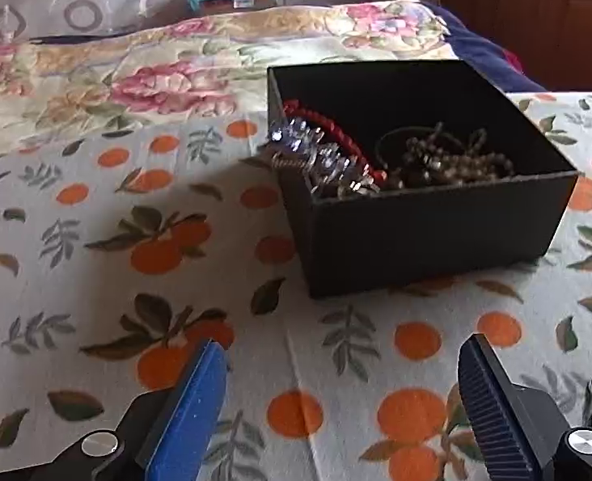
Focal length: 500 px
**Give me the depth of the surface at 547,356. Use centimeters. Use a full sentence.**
The surface at 547,356 is at a depth of 19.5 cm.

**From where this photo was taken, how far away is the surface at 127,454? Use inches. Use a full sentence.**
The distance from the camera to the surface at 127,454 is 3.0 in.

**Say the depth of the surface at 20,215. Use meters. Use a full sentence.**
The distance from the camera to the surface at 20,215 is 0.266 m.

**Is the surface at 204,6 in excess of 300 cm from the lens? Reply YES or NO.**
NO.

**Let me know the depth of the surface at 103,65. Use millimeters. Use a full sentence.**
The estimated depth of the surface at 103,65 from the camera is 1126 mm.

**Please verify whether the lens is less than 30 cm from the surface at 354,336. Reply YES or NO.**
YES.

